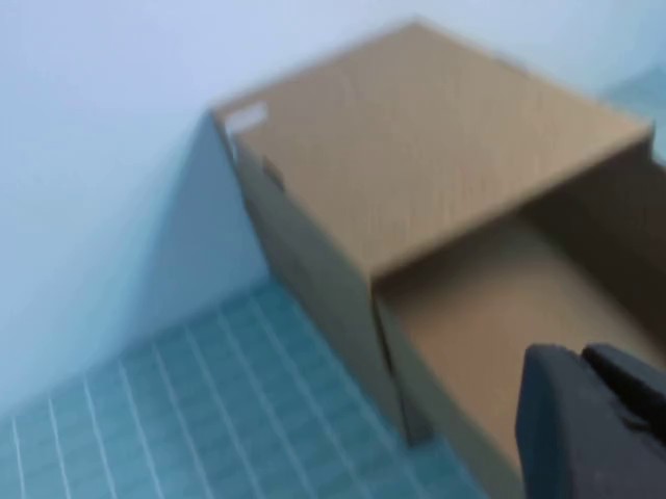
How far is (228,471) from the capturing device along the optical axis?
0.667 metres

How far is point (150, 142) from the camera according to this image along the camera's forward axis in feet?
2.185

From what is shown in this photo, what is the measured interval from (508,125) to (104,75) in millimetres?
379

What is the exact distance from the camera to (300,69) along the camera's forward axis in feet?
2.300

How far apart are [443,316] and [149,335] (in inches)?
17.34

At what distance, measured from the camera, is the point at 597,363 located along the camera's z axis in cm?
10.5

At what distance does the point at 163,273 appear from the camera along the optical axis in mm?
773

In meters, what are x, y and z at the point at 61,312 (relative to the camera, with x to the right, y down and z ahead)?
(-0.307, 0.064, 0.738)

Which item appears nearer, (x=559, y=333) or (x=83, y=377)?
(x=559, y=333)

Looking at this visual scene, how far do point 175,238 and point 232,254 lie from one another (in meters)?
0.083

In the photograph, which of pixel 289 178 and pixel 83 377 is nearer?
pixel 289 178

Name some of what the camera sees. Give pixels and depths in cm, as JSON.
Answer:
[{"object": "outer sleeve", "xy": [416, 136], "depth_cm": 58.0}, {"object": "pale wall", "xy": [105, 156], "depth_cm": 65.1}]

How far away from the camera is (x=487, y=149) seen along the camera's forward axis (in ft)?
1.791

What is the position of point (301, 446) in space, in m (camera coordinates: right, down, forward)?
(-0.027, 0.200, 0.670)

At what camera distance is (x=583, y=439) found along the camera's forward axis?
0.268 feet

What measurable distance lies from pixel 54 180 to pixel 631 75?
33.36 inches

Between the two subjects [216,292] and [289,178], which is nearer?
[289,178]

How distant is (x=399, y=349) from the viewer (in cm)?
52.9
